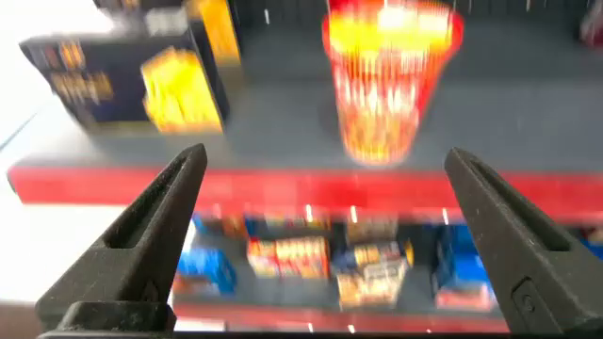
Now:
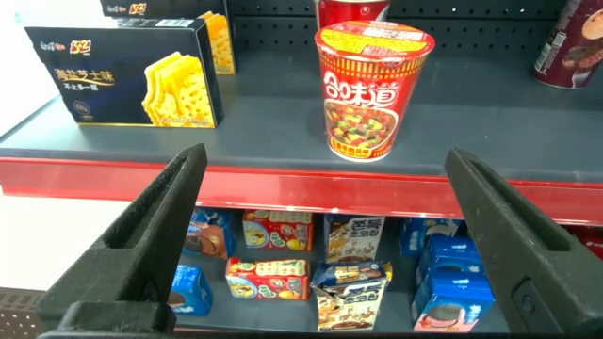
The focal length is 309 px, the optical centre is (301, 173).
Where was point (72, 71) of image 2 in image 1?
[69, 80]
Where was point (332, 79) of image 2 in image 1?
[343, 76]
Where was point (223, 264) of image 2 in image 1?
[244, 244]
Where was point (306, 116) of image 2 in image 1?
[318, 105]
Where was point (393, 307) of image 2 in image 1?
[413, 278]
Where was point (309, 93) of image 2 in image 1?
[320, 77]
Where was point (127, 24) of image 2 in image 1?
[118, 23]
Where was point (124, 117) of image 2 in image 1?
[128, 121]
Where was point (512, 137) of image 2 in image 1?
[547, 120]
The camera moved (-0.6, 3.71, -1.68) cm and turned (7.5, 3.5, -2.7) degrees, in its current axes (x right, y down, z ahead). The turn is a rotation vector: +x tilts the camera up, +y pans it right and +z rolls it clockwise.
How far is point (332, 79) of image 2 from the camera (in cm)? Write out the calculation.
In image 1: (343, 76)
Lens distortion: small
Without the rotation = (343, 76) rotated by (-7.5, -3.5, 2.7) degrees = (326, 121)
Shift in y = 121 - 79 = 42 px
Pixels from centre = 121 - 173 = -52 px
Depth = (focal length × move down - pixels from centre × move ahead) / shift = (309 × 3.71 - (-52) × (-1.68)) / 42 = (1146.39 - 87.36) / 42 = 1059.03 / 42 = 25.2 cm
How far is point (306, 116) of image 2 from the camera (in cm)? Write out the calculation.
In image 1: (318, 105)
Lens distortion: small
Without the rotation = (318, 105) rotated by (-7.5, -3.5, 2.7) degrees = (301, 147)
Shift in y = 147 - 116 = 31 px
Pixels from centre = 147 - 173 = -26 px
Depth = (focal length × move down - pixels from centre × move ahead) / shift = (309 × 3.71 - (-26) × (-1.68)) / 31 = (1146.39 - 43.68) / 31 = 1102.71 / 31 = 35.6 cm
